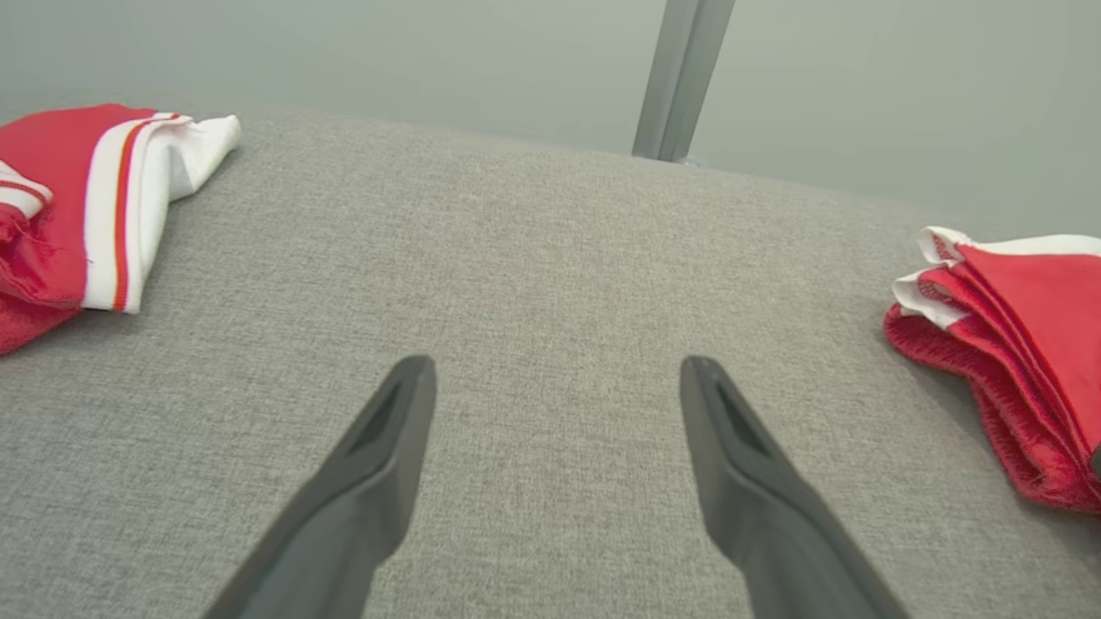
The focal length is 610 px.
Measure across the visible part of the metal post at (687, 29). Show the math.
Actual size ≈ 6.8 cm
Endpoints: (663, 22), (721, 40)
Apparent size = √((721 - 663)² + (40 - 22)²) = 61 px
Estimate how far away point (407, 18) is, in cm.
64.4
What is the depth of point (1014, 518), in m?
0.204
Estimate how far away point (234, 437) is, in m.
0.188
